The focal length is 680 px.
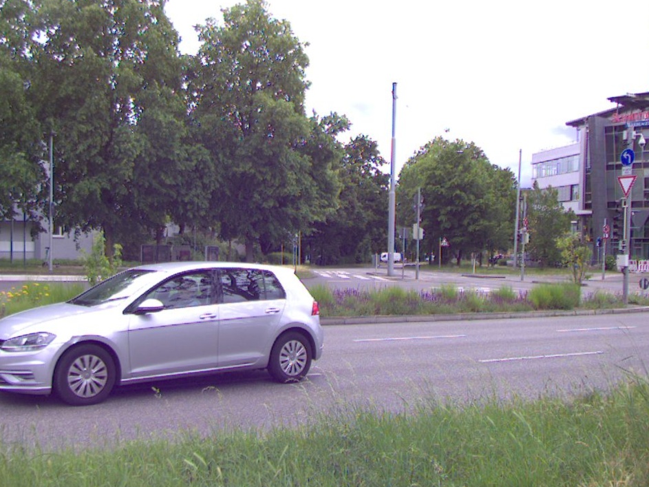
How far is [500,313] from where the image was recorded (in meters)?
19.7

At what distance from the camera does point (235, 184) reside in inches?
1549

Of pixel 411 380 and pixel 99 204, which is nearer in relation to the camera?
pixel 411 380

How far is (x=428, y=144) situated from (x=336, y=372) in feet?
214

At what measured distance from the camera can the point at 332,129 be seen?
37208mm

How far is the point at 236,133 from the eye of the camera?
37672mm

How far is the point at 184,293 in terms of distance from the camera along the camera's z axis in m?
7.55

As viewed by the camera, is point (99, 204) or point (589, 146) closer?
point (99, 204)

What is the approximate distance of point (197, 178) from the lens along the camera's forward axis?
33.0 meters

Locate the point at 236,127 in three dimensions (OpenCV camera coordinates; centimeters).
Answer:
(-473, -593, 3574)

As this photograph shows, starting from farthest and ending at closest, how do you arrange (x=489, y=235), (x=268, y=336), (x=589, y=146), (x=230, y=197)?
(x=589, y=146) > (x=489, y=235) > (x=230, y=197) > (x=268, y=336)

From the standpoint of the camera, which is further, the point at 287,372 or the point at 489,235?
the point at 489,235

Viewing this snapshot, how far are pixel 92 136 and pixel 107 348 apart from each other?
84.7ft

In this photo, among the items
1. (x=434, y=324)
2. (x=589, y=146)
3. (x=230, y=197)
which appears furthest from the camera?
(x=589, y=146)

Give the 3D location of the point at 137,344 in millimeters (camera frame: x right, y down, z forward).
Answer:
(-2006, 1038, 7071)

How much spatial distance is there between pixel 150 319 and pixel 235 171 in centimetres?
2786

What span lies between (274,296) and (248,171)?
26511mm

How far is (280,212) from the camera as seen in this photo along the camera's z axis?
117 feet

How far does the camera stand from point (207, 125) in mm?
33442

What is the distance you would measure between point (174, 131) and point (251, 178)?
509 centimetres

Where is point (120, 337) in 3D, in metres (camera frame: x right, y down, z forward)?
(-2.16, 0.95, 6.94)

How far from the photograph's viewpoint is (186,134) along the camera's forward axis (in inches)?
1333

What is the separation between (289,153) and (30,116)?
12.7 meters
